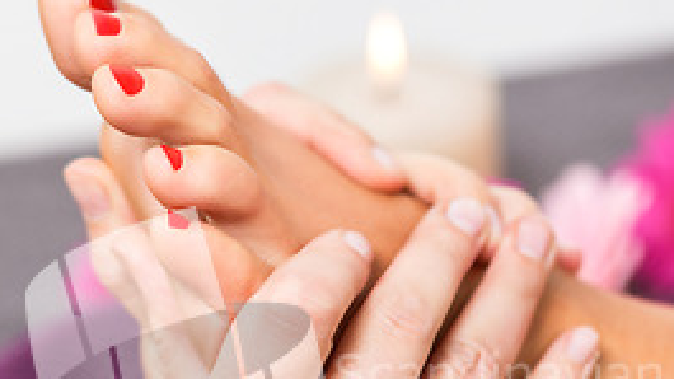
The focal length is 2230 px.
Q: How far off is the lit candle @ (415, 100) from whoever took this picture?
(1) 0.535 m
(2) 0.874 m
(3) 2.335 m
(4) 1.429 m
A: (2) 0.874 m
